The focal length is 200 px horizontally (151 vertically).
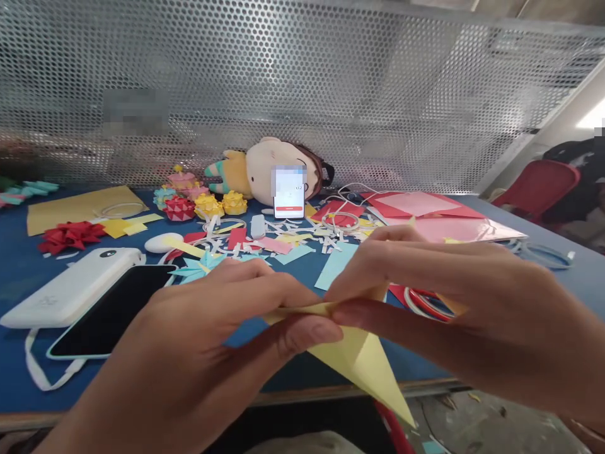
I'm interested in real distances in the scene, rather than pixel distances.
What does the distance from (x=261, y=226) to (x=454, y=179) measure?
68.2 centimetres

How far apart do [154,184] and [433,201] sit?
89.4cm

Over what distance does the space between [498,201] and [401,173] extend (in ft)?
7.038

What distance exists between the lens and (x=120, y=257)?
315 mm

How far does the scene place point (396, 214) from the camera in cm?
52.4

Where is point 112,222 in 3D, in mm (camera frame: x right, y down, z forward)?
(-419, -14, 433)

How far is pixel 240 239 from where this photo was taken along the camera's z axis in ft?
1.313

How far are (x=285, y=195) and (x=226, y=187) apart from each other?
0.185 m

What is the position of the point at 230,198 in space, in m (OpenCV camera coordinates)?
(-0.172, -0.091, 0.473)

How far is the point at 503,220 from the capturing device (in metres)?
0.542

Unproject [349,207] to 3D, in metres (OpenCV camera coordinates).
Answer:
(0.129, -0.070, 0.542)

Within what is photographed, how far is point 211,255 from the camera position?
0.348 meters

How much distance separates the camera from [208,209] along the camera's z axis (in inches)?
17.47

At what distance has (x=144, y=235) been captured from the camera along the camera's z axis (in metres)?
0.403

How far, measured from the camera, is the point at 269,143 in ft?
1.498

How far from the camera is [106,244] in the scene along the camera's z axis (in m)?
0.367
